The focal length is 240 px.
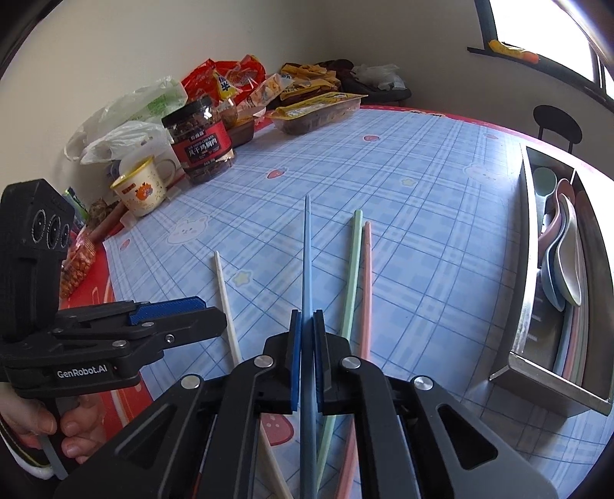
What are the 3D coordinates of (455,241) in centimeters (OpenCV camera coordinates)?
(11.9, -1.1, 16.1)

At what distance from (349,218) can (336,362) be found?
5.83 inches

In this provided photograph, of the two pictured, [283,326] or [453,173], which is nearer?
[283,326]

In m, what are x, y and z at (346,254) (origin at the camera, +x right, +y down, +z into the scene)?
(0.032, -0.001, 0.180)

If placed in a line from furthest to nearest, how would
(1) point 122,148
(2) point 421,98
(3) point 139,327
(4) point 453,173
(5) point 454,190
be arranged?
(2) point 421,98 > (1) point 122,148 > (4) point 453,173 > (5) point 454,190 > (3) point 139,327

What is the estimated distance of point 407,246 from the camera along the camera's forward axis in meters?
0.17

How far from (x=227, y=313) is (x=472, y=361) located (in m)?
0.17

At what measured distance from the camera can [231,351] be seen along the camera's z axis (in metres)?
0.15

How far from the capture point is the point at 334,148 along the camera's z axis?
0.33 meters

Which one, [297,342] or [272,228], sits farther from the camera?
[272,228]

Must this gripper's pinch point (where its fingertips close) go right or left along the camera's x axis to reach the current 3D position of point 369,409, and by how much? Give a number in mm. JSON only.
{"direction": "right", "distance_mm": 17}

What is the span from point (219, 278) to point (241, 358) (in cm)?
7.6

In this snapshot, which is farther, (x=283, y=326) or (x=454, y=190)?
(x=454, y=190)

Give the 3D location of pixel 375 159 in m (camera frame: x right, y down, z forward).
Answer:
(0.089, -0.122, 0.276)

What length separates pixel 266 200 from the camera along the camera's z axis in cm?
26.5

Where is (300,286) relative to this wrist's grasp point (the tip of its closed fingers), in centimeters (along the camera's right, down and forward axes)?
(-0.5, -1.4, 4.1)

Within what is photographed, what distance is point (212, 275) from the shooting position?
0.662 ft

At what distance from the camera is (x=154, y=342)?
0.09m

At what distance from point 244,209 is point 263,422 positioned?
0.720 feet

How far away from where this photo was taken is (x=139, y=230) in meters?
0.33

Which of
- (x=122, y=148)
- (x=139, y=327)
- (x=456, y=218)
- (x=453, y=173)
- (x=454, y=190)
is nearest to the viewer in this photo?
(x=139, y=327)

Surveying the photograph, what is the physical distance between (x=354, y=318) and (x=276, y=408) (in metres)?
0.09

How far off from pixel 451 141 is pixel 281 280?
1.068 feet

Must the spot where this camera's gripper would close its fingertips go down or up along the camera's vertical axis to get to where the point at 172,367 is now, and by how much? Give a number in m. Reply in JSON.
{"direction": "down", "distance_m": 0.049}

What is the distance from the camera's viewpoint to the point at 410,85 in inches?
34.37

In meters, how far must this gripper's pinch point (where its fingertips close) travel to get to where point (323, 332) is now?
0.03

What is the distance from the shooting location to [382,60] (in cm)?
85.0
